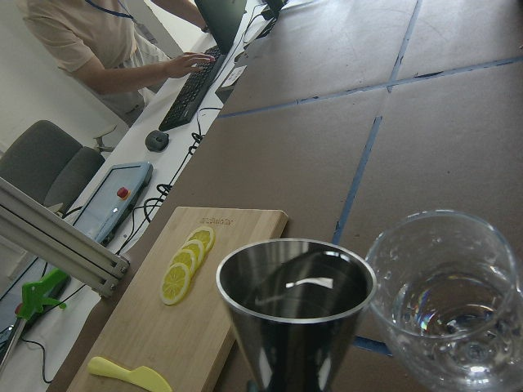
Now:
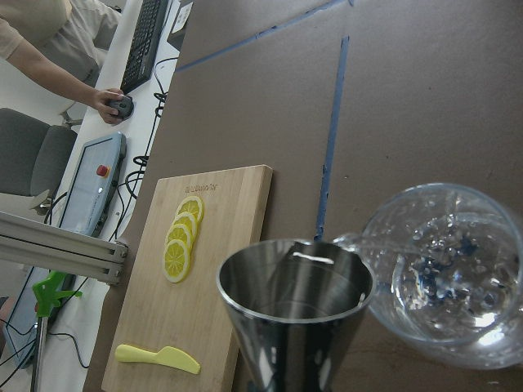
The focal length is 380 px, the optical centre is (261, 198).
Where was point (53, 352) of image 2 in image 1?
[19, 359]
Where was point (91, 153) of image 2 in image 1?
[117, 176]
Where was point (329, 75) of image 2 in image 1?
[358, 145]
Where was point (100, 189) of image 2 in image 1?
[115, 210]
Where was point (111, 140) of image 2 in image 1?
[139, 168]
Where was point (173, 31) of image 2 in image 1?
[223, 85]
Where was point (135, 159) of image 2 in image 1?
[158, 186]
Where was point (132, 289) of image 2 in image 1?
[123, 304]
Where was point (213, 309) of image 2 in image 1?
[200, 336]
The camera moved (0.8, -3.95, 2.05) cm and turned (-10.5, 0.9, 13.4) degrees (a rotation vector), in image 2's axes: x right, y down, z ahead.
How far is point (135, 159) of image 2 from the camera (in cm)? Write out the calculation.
Same point in image 1: (158, 186)
Lens distortion: small
Without the rotation = (158, 186) rotated by (10.5, -0.9, -13.4) degrees = (142, 141)
Shift in y = 141 - 159 = -18 px
Pixels from centre = 141 - 198 = -57 px
Depth = (focal length × move down - pixels from centre × move ahead) / shift = (380 × (-3.95) - (-57) × 2.05) / (-18) = (-1501 - (-116.85)) / (-18) = -1384.15 / (-18) = 76.9 cm
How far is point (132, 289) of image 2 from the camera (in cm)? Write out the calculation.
Same point in image 1: (123, 304)
Lens distortion: small
Without the rotation = (123, 304) rotated by (10.5, -0.9, -13.4) degrees = (141, 261)
Shift in y = 261 - 289 = -28 px
Pixels from centre = 261 - 198 = 63 px
Depth = (focal length × move down - pixels from centre × move ahead) / shift = (380 × (-3.95) - 63 × 2.05) / (-28) = (-1501 - 129.15) / (-28) = -1630.15 / (-28) = 58.2 cm
